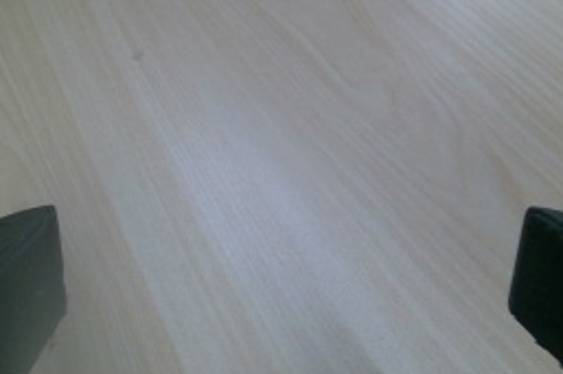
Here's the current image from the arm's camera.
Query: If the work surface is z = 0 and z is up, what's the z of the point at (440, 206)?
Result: 0 millimeters
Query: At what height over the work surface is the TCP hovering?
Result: 71 millimeters
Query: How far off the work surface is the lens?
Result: 170 millimeters
